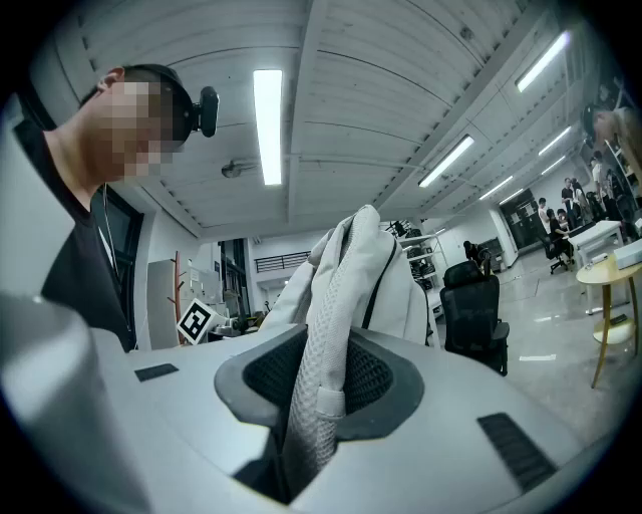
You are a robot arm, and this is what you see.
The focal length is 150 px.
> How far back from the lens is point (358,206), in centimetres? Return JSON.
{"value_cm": 343.2}
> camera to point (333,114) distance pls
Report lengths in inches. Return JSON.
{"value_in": 51.6}
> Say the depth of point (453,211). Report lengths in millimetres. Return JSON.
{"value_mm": 4395}
